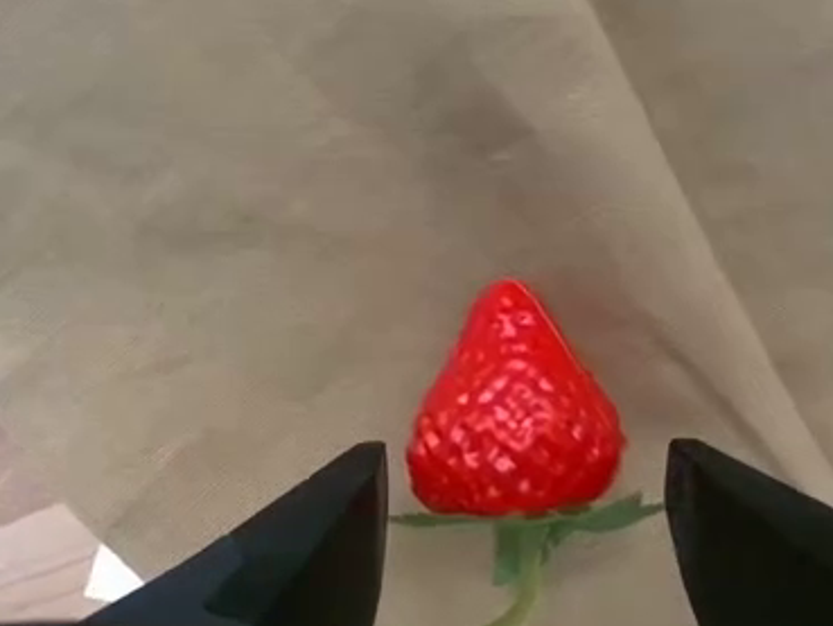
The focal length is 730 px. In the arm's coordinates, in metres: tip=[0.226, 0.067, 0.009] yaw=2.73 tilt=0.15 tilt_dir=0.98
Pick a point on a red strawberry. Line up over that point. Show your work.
Red strawberry: at (513, 412)
Going straight down, the gripper lands at: (538, 468)
Gap right in the picture: about -0.004 m
Gap up in the picture: about 0.015 m
Picture right, in the arm's axes = (cos(yaw), sin(yaw)) = (cos(2.73), sin(2.73)) = (-0.916, 0.400)
Picture up, in the arm's axes = (-sin(yaw), cos(yaw)) = (-0.400, -0.916)
Move = gap right * picture right + gap up * picture up = -0.004 * (-0.916, 0.400) + 0.015 * (-0.400, -0.916) = (-0.002, -0.015) m
New position = tip + move = (0.226, 0.067) + (-0.002, -0.015) = (0.224, 0.052) m
Length of the move = sqrt((-0.002)^2 + (-0.015)^2) = 0.015 m
Lined up already (within 0.02 m)? 0.015 < 0.02, so yes
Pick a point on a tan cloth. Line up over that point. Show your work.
Tan cloth: at (183, 209)
Going straight down, the gripper lands at: (538, 468)
Gap right in the picture: about -0.049 m
Gap up in the picture: about 0.037 m
Picture right, in the arm's axes = (cos(yaw), sin(yaw)) = (cos(2.73), sin(2.73)) = (-0.916, 0.400)
Picture up, in the arm's axes = (-sin(yaw), cos(yaw)) = (-0.400, -0.916)
Move = gap right * picture right + gap up * picture up = -0.049 * (-0.916, 0.400) + 0.037 * (-0.400, -0.916) = (0.030, -0.053) m
New position = tip + move = (0.226, 0.067) + (0.030, -0.053) = (0.256, 0.014) m
Length of the move = sqrt(0.030^2 + (-0.053)^2) = 0.061 m
Lined up already (within 0.02 m)? 0.061 >= 0.02, so no
